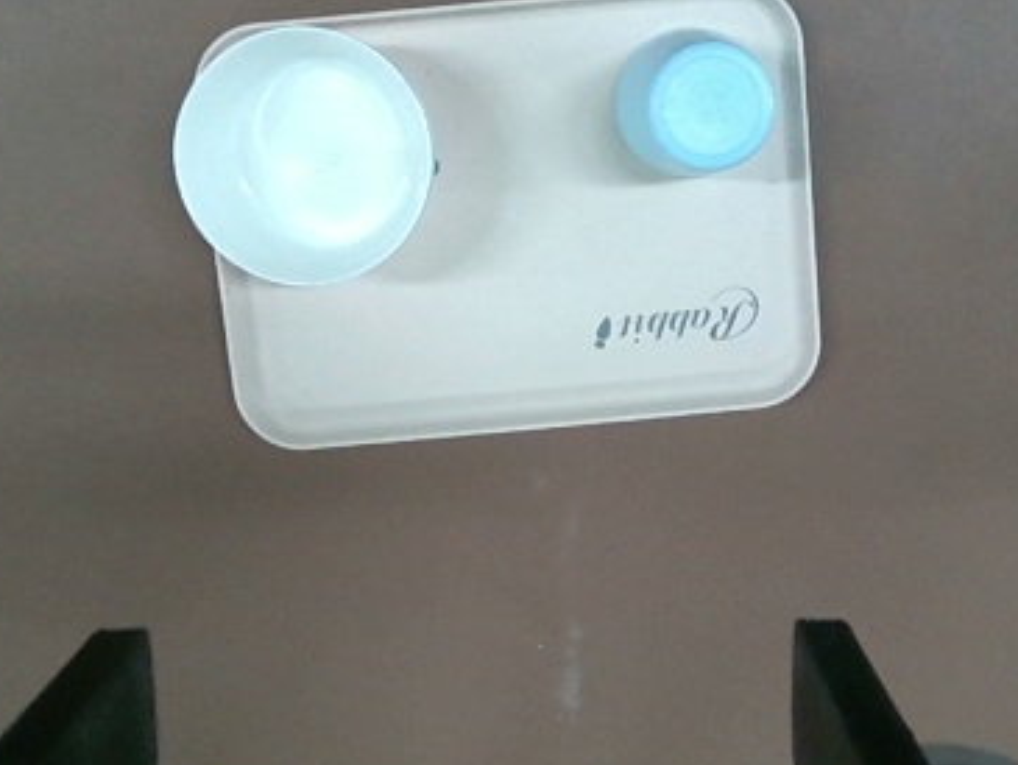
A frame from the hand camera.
Which way should the light blue cup slide to get closer to the centre of the photo, left or right?
=> left
Taking x to grow rightward, would the offset dx = x_object - x_centre for the white bowl seen at (x=299, y=138) be negative or positive?
=> negative
